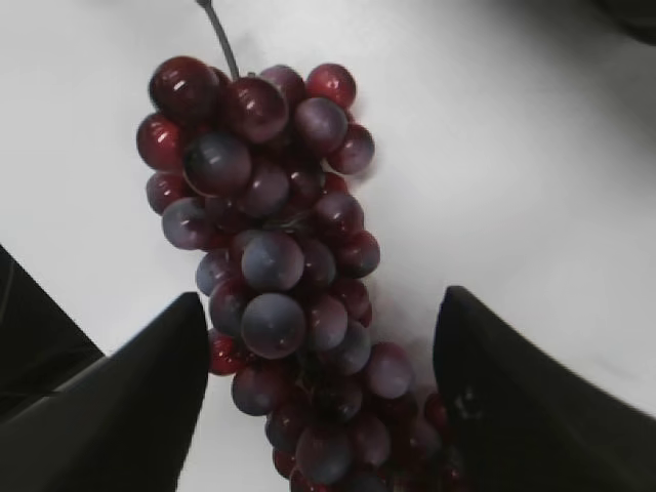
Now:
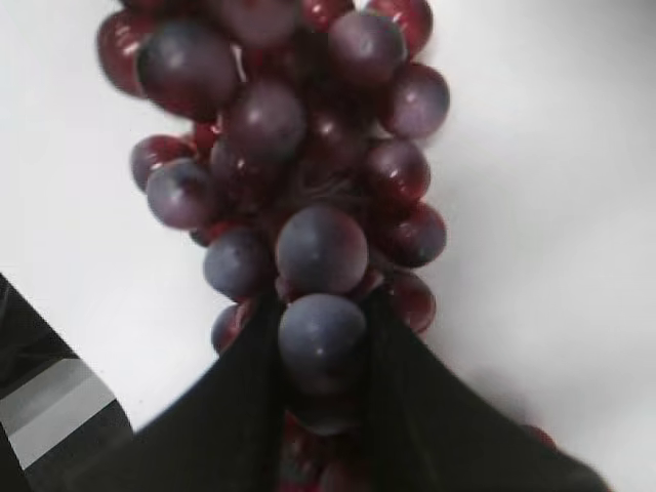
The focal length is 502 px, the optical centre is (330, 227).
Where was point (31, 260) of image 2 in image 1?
[41, 249]
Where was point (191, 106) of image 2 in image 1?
moved
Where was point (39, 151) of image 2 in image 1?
[51, 150]
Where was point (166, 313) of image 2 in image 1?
[165, 291]
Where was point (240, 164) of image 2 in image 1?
moved
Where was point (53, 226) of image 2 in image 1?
[63, 216]
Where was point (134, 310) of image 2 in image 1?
[136, 290]
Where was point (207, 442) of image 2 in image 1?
on the gripper
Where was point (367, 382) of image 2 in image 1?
on the gripper
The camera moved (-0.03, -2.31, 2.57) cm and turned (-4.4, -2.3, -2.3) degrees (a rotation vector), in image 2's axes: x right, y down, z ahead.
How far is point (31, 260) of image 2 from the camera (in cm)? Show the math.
Match in image 1: (41, 249)
Lens distortion: small
With the camera's turn undone = (41, 249) rotated by (4.4, 2.3, 2.3) degrees = (67, 199)
Disparity in y = 199 − 260 = -61 px
Pixels from centre = 199 − 227 = -28 px
Depth = (focal length × move down − pixels from centre × move ahead) ÷ disparity = (502 × (-2.31) − (-28) × 2.57) ÷ (-61) = (-1159.62 − (-71.96)) ÷ (-61) = -1087.66 ÷ (-61) = 17.8 cm
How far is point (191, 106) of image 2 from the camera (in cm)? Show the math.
Match in image 1: it moved, so can't triangulate
Depth by eye ≈ 10.7 cm
